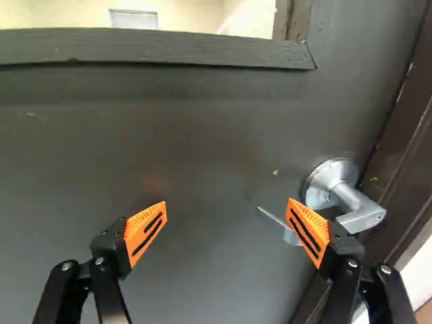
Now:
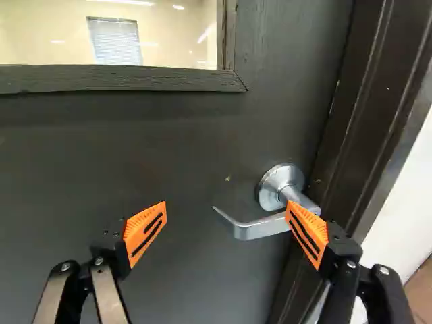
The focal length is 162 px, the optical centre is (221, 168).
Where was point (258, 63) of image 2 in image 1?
[331, 36]
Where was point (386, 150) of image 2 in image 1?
out of view
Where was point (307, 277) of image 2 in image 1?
hidden
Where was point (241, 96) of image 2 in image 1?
[307, 75]
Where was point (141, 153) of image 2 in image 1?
[189, 139]
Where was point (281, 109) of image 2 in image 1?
[345, 94]
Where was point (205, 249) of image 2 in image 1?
[240, 248]
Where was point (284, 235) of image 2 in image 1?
hidden
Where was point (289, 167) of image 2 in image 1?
[342, 163]
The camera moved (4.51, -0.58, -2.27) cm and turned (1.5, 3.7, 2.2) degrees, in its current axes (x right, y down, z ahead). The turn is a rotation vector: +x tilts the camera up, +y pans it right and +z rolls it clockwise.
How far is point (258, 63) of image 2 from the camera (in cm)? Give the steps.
In image 1: (331, 36)
Lens distortion: small
Without the rotation = (331, 36) rotated by (-1.5, -3.7, -2.2) degrees = (310, 44)
Shift in x = 310 − 258 = 52 px
Pixels from centre = 310 − 221 = 89 px
Depth = (focal length × move right − pixels from centre × move ahead) / shift = (162 × 4.51 − 89 × (-2.27)) / 52 = (730.62 − (-202.03)) / 52 = 932.65 / 52 = 17.9 cm
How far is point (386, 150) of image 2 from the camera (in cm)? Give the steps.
In image 1: out of view, so can't triangulate
Estimated depth ≈ 18.6 cm
